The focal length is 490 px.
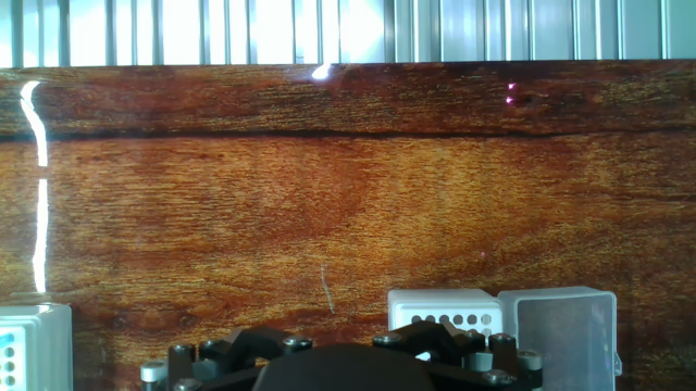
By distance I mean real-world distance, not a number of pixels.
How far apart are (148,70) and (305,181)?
16.5 cm

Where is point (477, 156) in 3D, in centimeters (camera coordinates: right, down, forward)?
(11.1, -3.0, 43.0)

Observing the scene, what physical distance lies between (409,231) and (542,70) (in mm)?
183

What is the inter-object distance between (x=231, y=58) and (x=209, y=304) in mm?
214

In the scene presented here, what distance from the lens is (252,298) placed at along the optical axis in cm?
42.5

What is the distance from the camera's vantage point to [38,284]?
421mm

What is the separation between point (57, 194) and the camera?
422 mm

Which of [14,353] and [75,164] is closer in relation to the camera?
[14,353]

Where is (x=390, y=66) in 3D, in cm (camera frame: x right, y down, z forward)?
(3.5, -10.9, 42.9)

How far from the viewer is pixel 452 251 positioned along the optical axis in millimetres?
429

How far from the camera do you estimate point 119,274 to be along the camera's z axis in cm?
42.3

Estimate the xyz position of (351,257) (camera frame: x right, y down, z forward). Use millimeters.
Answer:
(0, 58, 427)

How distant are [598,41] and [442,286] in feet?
0.837

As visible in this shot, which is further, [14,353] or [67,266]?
[67,266]

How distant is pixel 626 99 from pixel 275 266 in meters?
0.340

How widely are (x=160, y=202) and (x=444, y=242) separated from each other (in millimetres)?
248

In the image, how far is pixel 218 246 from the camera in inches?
16.72

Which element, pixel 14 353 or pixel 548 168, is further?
pixel 548 168

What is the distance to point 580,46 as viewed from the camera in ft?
1.422

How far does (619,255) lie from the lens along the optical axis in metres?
0.432

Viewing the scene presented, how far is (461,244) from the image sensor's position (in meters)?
0.429
